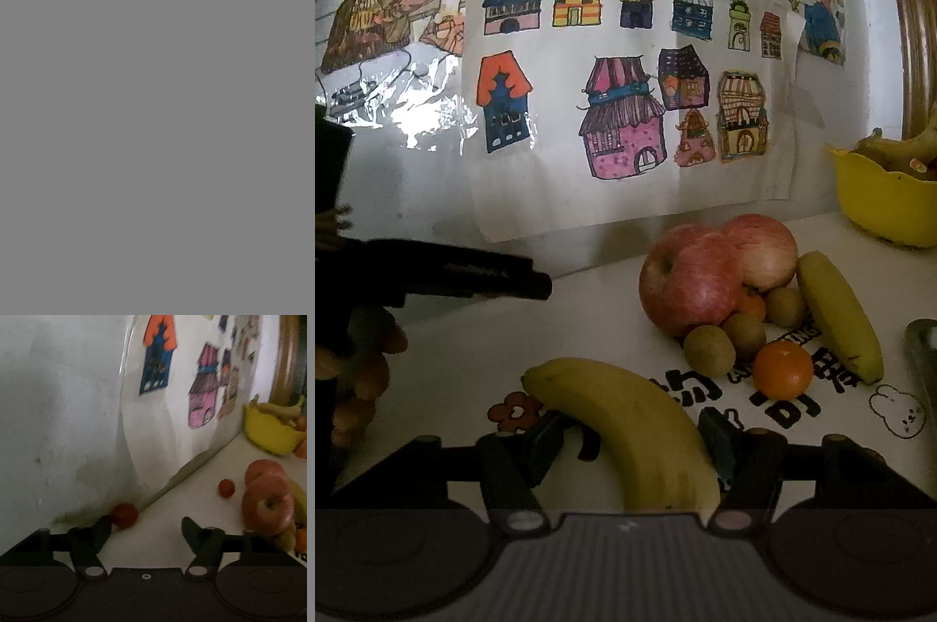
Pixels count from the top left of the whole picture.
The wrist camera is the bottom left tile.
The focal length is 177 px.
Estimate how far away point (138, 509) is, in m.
0.196
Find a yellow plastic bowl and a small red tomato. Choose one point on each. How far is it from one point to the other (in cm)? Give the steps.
Yellow plastic bowl: pixel (267, 433), depth ≈ 37.3 cm
Small red tomato: pixel (124, 515), depth ≈ 15.9 cm
Gap in the image plane ≈ 36.9 cm
Depth gap = 37.3 − 15.9 = 21.4 cm
Total distance = √(gap in the image plane² + depth gap²) = √(36.9² + 21.4²) = 42.7 cm
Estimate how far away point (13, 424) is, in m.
0.066
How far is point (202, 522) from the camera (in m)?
0.189
